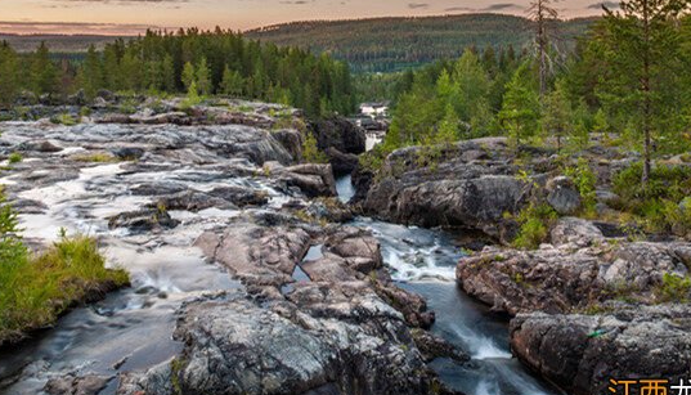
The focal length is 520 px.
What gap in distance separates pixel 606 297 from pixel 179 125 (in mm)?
47974

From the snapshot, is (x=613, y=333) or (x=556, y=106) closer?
(x=613, y=333)

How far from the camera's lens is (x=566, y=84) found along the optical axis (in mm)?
66101

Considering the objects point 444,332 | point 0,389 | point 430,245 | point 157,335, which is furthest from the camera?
point 430,245

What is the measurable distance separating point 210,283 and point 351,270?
15.8 feet

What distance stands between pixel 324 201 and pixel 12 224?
19839 millimetres

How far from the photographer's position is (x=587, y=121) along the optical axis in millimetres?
59825

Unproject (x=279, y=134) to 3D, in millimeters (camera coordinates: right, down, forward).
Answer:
(-7086, -6818, 55672)

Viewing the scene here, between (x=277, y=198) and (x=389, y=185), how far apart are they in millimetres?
12880

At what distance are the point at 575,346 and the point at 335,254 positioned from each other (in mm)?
8511

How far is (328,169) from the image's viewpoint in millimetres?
40358

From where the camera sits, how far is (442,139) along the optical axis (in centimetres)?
4431

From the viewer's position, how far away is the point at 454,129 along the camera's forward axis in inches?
1914

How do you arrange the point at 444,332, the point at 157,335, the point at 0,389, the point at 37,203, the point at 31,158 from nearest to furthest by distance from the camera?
the point at 0,389 < the point at 157,335 < the point at 444,332 < the point at 37,203 < the point at 31,158

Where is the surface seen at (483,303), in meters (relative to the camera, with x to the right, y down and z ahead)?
(5.31, 4.06, 20.53)

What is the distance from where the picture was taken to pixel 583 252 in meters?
20.3

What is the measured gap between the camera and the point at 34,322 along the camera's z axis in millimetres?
12413

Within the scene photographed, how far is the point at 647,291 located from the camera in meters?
17.2

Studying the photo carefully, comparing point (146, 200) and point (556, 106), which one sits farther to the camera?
point (556, 106)

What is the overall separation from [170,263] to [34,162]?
21884 mm

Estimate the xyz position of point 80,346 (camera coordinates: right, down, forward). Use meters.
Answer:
(-6.13, 3.44, 12.00)

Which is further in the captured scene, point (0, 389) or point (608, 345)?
point (608, 345)

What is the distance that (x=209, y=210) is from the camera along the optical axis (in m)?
23.6
